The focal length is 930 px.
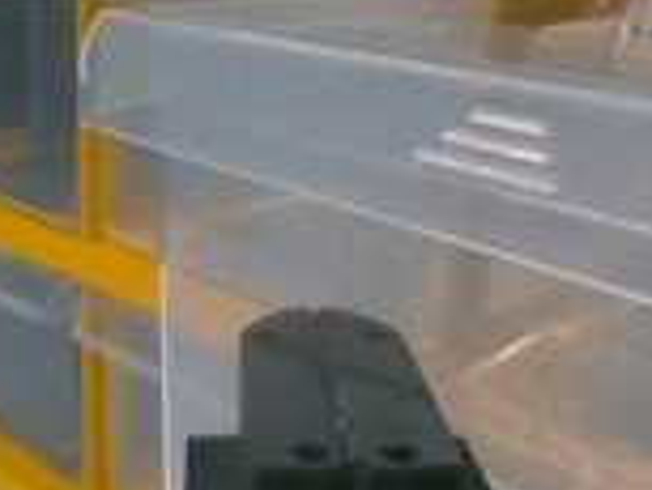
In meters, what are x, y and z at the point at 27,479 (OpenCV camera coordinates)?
(-0.106, 0.084, 0.316)

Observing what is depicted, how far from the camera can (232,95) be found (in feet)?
0.441

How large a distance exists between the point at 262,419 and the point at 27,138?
8.51 inches

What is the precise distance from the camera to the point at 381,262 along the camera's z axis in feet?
0.488

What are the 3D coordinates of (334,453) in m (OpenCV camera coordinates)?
(0.001, 0.020, 0.089)

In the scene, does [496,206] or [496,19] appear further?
[496,19]

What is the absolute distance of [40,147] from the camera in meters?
0.282

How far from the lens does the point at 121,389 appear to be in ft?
0.944

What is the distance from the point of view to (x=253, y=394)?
4.11 inches

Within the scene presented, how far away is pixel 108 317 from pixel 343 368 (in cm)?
16.8

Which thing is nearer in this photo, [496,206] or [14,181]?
[496,206]

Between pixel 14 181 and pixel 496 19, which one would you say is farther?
pixel 14 181

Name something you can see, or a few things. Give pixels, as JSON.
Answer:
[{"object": "clear drawer", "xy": [649, 313]}]

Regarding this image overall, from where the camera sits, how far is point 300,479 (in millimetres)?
86

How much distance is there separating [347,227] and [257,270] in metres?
0.024

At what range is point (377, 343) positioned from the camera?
12.7 cm

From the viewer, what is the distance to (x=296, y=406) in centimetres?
10.0

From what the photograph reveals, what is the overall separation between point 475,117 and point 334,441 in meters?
0.036
